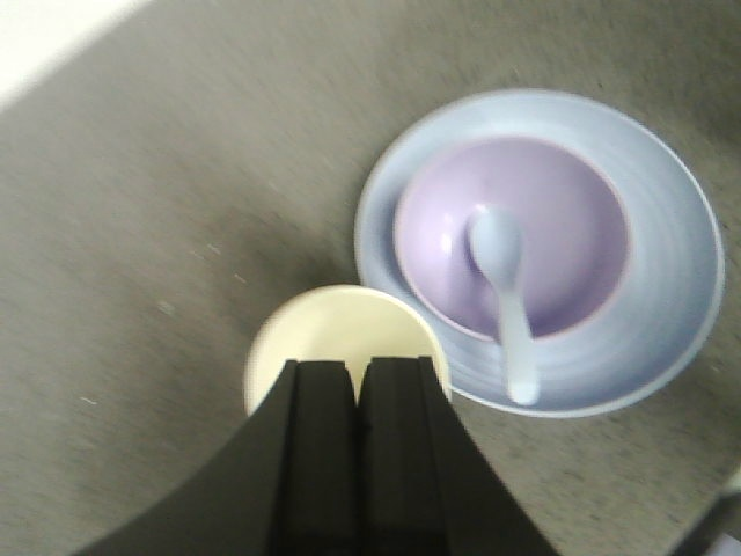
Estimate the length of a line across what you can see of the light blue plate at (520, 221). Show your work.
True size ≈ 23.7 cm
Opposite edges: (430, 115), (661, 385)
Apparent size = sqrt((661 - 430)^2 + (385 - 115)^2) = 355 px
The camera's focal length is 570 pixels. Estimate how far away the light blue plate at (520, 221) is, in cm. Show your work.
Depth = focal length * true size / apparent size = 570 * 23.7 / 355 = 38.1 cm
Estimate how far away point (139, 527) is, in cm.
6.6
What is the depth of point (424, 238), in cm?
38.1
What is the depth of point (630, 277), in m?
0.38
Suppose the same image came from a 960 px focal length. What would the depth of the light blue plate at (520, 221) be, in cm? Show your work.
Depth = focal length * true size / apparent size = 960 * 23.7 / 355 = 64.1 cm
